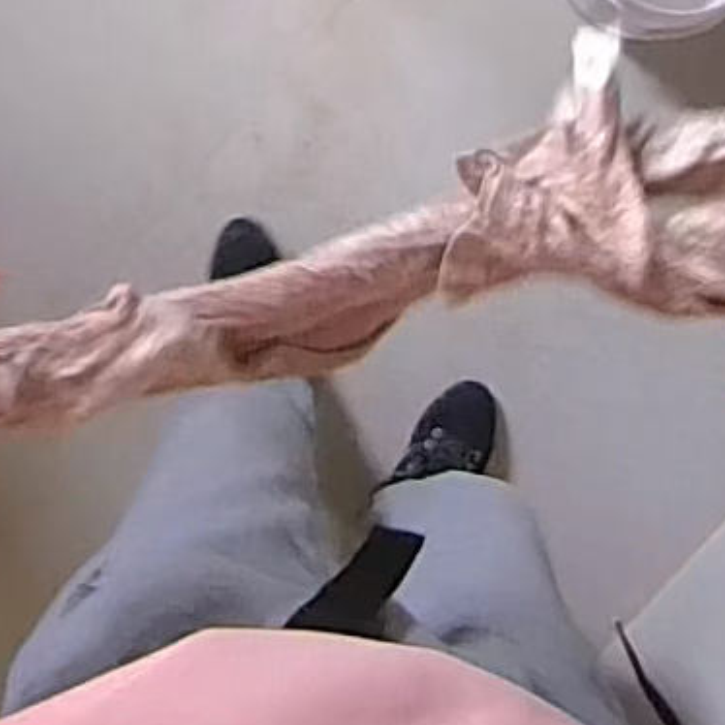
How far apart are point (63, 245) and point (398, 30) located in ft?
1.620

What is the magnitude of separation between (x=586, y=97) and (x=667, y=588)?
3.263ft

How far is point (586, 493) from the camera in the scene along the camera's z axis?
138.2 centimetres

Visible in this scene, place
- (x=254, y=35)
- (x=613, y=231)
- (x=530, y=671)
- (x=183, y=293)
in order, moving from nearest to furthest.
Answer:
(x=613, y=231), (x=183, y=293), (x=530, y=671), (x=254, y=35)

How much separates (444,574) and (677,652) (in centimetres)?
67.8

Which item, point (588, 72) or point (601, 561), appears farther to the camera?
point (601, 561)

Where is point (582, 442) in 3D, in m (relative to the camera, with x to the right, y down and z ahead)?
(0.278, 0.099, 1.374)

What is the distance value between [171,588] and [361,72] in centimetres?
85.2

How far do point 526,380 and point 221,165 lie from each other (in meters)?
0.466

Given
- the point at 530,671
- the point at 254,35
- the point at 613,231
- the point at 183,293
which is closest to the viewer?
the point at 613,231

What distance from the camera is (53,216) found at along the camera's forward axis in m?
1.364

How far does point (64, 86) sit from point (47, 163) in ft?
0.331

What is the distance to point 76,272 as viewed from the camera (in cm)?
134.2

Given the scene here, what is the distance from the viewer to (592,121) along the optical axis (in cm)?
47.8

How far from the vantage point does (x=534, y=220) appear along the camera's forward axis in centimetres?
48.4

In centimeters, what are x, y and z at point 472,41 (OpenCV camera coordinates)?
(13.5, -39.7, 131.0)

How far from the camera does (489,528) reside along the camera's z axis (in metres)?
0.852

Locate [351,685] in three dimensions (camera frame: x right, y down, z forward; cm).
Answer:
(-0.3, 11.3, 39.6)

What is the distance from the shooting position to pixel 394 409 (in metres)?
1.400

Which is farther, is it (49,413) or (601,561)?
(601,561)

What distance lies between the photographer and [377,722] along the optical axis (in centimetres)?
38.5

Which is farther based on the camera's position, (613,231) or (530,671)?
(530,671)

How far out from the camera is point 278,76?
133.2 cm
